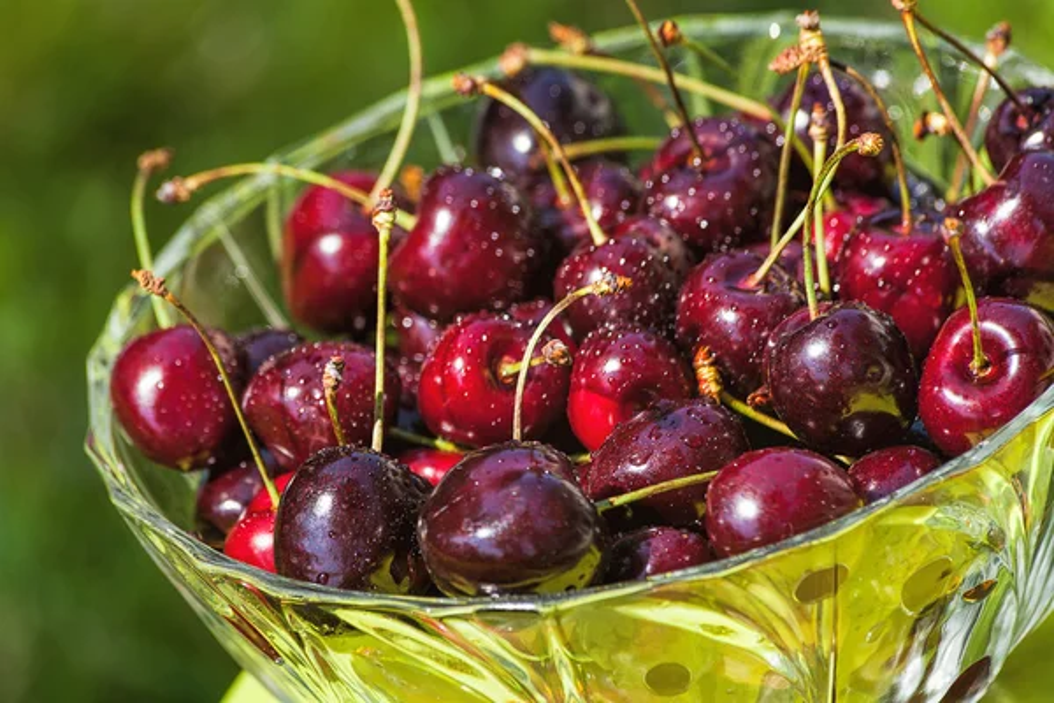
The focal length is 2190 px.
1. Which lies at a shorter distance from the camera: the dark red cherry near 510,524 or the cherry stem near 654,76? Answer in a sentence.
Out of the dark red cherry near 510,524 and the cherry stem near 654,76, closest to the camera is the dark red cherry.
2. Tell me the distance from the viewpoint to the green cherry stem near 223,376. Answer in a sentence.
From the viewpoint of this photo, the green cherry stem near 223,376 is 12.8 in away.
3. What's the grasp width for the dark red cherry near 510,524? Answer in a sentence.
The real-world width of the dark red cherry near 510,524 is close to 0.9 in.
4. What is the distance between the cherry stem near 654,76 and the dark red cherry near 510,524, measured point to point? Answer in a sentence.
distance from the cherry stem near 654,76 to the dark red cherry near 510,524 is roughly 4.9 in
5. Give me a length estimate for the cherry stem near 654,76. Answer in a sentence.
From one end to the other, the cherry stem near 654,76 is roughly 2.1 in.
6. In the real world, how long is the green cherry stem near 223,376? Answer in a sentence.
The maximum extent of the green cherry stem near 223,376 is roughly 1.6 in.
